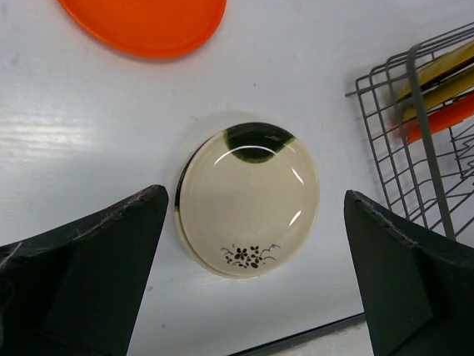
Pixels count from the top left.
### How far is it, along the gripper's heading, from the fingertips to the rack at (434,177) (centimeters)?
about 11.6 cm

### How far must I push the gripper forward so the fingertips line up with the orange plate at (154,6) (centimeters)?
about 20.7 cm

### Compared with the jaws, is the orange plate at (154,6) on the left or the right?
left

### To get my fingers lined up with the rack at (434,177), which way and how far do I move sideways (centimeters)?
17.6 cm right

